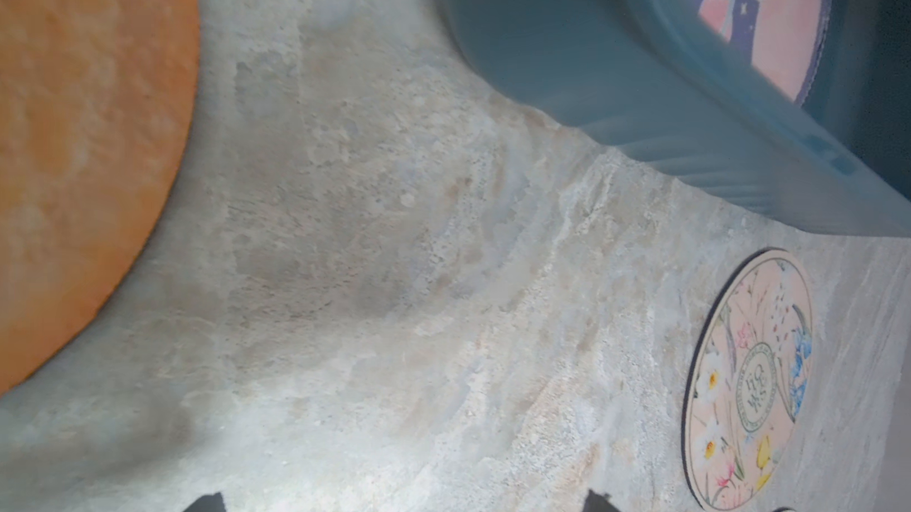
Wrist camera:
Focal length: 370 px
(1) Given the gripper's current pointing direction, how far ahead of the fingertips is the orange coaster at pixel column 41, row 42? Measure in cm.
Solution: About 3 centimetres, forward only.
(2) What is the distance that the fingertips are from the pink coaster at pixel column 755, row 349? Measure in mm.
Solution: approx 289 millimetres
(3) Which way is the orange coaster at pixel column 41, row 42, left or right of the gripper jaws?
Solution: Left, I think.
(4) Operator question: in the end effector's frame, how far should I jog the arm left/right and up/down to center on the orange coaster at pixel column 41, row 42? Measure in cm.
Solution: Move 8 centimetres to the left and 10 centimetres up.
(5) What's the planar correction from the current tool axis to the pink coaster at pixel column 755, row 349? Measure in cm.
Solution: The alignment correction needed for the pink coaster at pixel column 755, row 349 in the gripper's frame is 24 centimetres to the right and 6 centimetres down.
